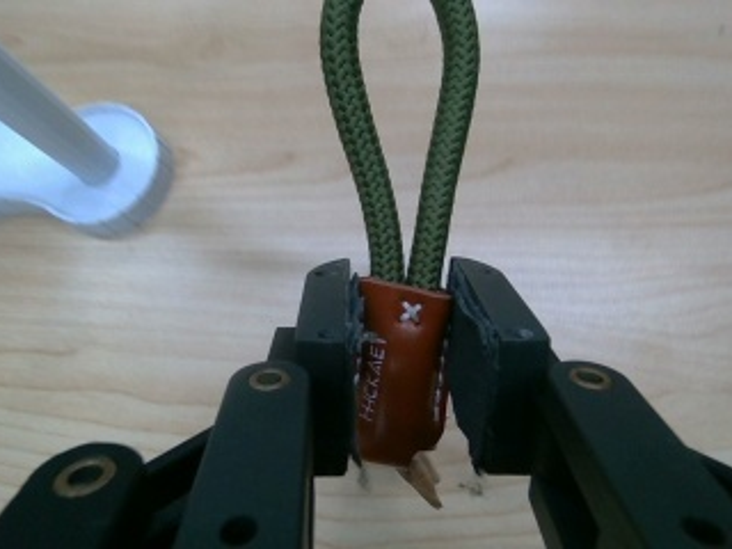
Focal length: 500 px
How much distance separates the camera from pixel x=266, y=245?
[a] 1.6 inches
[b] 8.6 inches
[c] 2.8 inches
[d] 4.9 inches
[b]

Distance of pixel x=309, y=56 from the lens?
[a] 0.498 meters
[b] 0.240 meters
[b]

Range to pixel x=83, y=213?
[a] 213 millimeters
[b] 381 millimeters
[a]

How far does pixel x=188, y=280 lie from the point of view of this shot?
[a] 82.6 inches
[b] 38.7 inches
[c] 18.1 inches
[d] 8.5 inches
[d]

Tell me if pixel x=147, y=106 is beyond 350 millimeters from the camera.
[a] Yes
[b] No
[b]

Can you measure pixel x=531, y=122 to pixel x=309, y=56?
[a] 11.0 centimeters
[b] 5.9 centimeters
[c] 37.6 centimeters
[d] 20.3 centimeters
[a]

